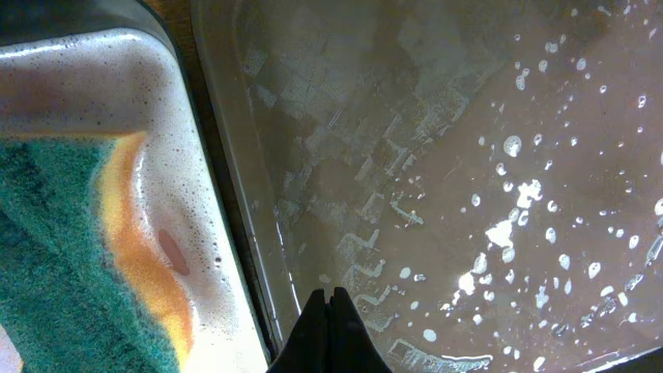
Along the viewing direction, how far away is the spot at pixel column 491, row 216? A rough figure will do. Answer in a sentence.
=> The estimated depth of the spot at pixel column 491, row 216 from the camera is 18 centimetres.
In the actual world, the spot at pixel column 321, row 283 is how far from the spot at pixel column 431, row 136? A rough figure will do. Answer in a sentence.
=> The real-world distance between the spot at pixel column 321, row 283 and the spot at pixel column 431, row 136 is approximately 9 centimetres.
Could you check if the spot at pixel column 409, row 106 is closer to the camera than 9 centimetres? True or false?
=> False
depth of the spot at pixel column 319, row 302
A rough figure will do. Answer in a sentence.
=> In camera coordinates, the spot at pixel column 319, row 302 has a depth of 8 centimetres.
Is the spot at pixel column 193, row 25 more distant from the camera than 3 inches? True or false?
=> True
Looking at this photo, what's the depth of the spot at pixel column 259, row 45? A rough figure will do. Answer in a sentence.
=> From the viewpoint of this photo, the spot at pixel column 259, row 45 is 14 centimetres away.
